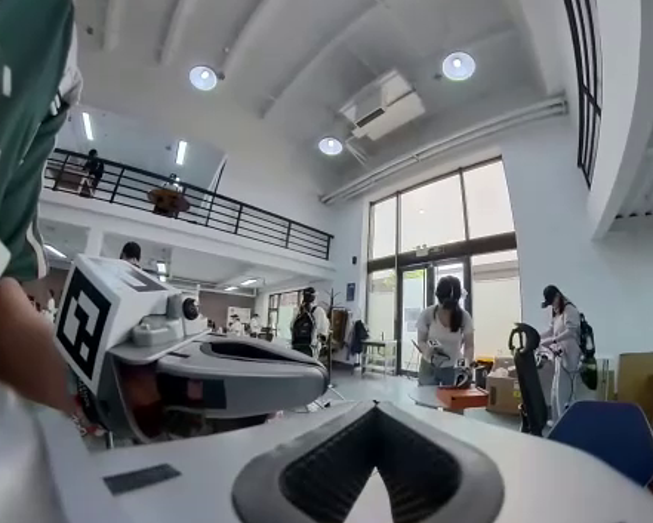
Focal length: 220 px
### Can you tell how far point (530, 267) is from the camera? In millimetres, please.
2414

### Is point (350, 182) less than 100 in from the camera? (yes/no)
no

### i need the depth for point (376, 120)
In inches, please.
155.4

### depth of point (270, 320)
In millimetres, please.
6142

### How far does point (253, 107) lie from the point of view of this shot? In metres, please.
4.494

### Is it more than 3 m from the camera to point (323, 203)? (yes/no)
yes

